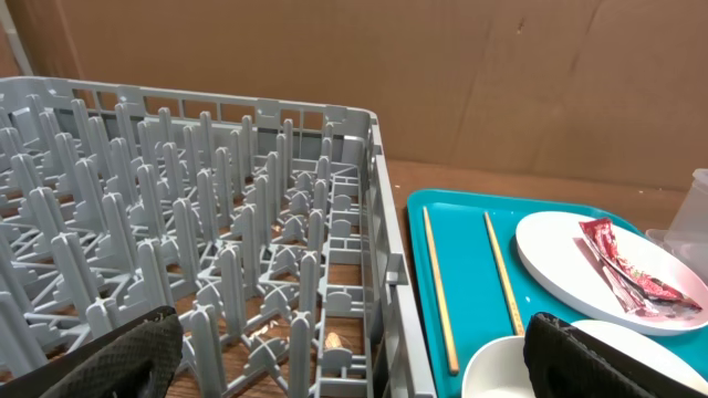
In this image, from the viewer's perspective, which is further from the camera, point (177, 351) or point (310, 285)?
point (310, 285)

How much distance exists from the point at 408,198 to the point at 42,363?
1.228 feet

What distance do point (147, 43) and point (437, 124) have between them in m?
0.468

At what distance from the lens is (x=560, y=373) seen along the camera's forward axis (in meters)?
0.080

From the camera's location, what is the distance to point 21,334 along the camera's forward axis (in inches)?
7.57

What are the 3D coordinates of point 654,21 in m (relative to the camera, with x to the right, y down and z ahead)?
(0.420, -0.251, 0.499)

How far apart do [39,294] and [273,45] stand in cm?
41.8

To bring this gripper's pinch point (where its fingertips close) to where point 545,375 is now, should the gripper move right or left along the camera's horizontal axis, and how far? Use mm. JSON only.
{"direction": "right", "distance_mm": 47}

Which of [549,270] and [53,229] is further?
[549,270]

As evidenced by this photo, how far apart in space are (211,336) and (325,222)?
0.228m

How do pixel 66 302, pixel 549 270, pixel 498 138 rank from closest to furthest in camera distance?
1. pixel 66 302
2. pixel 549 270
3. pixel 498 138

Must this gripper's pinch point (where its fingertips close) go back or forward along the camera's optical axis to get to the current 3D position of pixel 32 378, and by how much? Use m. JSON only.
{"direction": "back", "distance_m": 0.037}

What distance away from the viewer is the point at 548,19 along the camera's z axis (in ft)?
1.644

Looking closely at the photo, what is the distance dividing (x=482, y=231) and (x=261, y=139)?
1.063ft

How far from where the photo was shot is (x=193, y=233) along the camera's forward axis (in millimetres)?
288

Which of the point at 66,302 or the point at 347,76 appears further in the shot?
the point at 347,76

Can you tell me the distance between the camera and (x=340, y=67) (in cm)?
54.6

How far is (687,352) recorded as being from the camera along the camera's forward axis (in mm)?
313

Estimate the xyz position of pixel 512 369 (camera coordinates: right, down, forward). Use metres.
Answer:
(0.111, 0.120, 0.251)

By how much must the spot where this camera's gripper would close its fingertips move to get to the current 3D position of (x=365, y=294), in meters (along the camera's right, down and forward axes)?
(0.010, 0.046, 0.207)

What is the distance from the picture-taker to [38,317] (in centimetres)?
25.7

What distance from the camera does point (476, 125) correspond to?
0.583 meters

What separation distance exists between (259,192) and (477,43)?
0.389m

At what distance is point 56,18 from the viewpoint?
0.534m

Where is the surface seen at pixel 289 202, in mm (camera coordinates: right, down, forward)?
(-78, 3, 425)

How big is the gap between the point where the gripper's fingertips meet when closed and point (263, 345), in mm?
162

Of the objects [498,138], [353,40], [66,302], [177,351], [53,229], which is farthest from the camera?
[498,138]
